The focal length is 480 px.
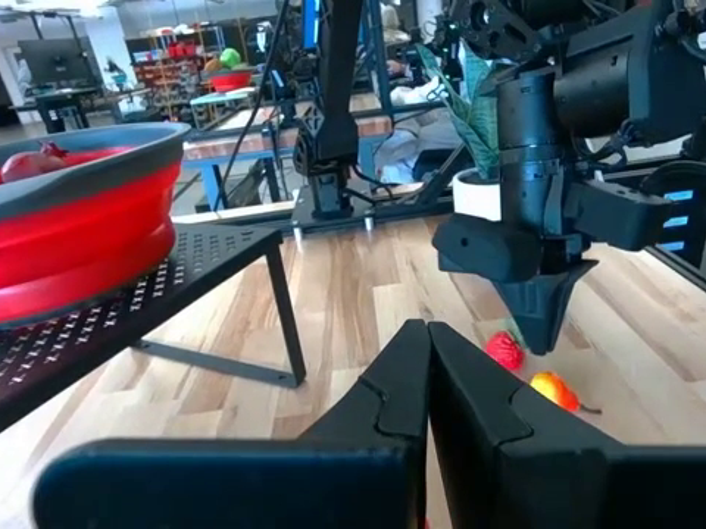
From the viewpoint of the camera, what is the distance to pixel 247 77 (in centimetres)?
196.2

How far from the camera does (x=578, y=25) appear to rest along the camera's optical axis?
0.286 metres

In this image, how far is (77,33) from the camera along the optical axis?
13.200ft

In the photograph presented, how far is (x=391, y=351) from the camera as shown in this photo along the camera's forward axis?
0.286ft

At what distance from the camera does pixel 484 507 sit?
2.53 inches

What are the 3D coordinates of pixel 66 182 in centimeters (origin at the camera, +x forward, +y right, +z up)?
(22.0, -12.7, 3.6)

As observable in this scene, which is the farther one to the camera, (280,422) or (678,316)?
(678,316)

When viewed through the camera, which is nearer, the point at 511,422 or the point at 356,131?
the point at 511,422

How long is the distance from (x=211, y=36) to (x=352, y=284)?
3946 mm

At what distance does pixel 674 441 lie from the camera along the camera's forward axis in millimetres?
290

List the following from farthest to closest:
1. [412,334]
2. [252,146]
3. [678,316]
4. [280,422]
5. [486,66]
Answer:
[252,146] > [486,66] > [678,316] > [280,422] > [412,334]

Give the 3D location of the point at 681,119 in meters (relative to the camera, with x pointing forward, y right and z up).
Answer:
(0.251, 0.182, 0.081)

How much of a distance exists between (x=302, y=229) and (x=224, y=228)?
363 mm

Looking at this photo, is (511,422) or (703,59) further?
(703,59)

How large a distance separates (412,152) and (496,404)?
6.110 feet

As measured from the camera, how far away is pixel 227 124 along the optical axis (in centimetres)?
186.7

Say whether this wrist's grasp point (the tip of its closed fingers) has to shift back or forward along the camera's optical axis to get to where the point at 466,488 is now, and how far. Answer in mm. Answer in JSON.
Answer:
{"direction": "back", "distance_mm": 36}

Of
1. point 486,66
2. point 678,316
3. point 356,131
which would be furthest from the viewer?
point 356,131

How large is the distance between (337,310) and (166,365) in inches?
6.84

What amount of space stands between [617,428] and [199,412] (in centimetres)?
31.5

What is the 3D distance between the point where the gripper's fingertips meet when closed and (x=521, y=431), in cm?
5.0

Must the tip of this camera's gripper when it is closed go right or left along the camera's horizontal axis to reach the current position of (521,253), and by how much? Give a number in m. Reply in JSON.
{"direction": "right", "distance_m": 0.086}

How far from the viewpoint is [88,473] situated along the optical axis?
36 mm

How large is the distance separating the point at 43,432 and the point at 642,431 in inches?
17.96

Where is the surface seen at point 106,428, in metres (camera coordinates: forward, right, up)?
(0.392, -0.197, -0.132)

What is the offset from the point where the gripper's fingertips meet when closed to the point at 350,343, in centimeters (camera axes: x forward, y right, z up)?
(34.2, -1.9, -5.4)

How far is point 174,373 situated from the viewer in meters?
0.449
